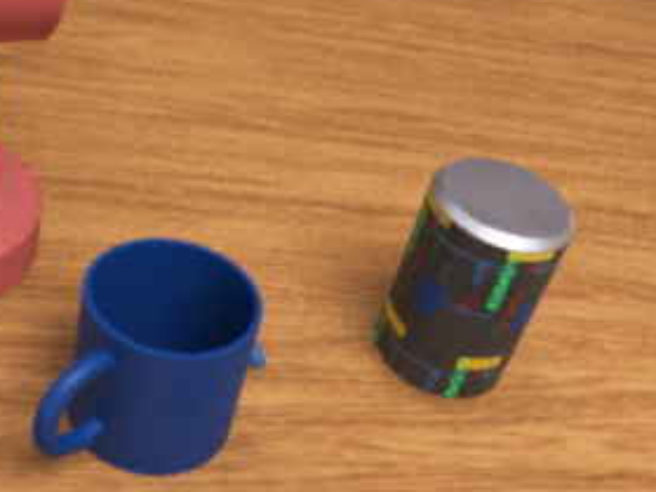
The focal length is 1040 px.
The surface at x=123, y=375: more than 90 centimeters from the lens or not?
No.

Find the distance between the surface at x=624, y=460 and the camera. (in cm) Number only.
55.0

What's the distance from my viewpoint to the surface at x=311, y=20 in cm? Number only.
86.9

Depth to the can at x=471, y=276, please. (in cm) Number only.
49.9

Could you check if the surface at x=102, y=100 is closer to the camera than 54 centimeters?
No.

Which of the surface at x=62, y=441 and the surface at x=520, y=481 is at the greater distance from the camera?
surface at x=520, y=481

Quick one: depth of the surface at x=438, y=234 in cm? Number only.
50.3

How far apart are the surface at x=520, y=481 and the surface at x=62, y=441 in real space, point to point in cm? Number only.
23.0

